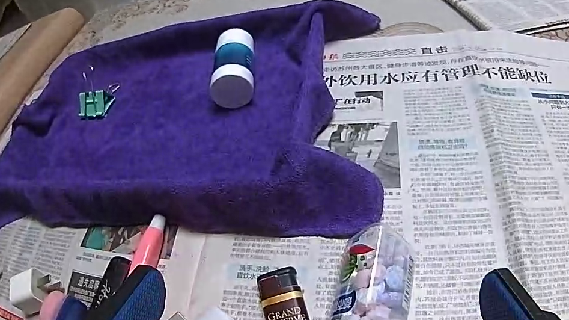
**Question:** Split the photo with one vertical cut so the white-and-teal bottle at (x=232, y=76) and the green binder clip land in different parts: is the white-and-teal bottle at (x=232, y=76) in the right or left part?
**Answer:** Right.

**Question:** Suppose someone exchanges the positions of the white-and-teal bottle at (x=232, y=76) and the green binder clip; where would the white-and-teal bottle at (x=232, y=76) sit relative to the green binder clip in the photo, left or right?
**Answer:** Left.

